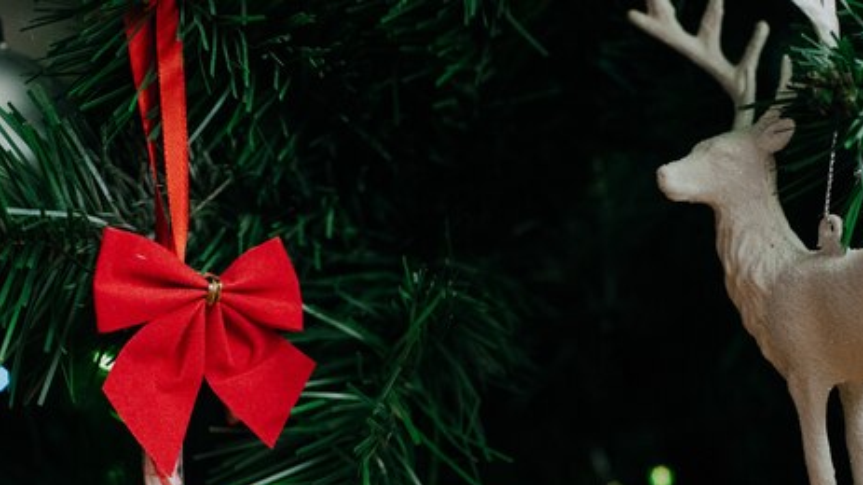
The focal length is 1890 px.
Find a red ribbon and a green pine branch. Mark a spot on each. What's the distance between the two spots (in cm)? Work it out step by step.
Red ribbon: pixel (198, 338), depth ≈ 51.6 cm
Green pine branch: pixel (356, 478), depth ≈ 53.1 cm
Gap across the image ≈ 5.7 cm
Depth gap = 53.1 - 51.6 = 1.5 cm
Straight-line distance = √(gap across the image² + depth gap²) = √(5.7² + 1.5²) = 5.9 cm
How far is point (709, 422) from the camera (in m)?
0.699
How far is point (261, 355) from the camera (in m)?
0.525
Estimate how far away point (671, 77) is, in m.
0.628
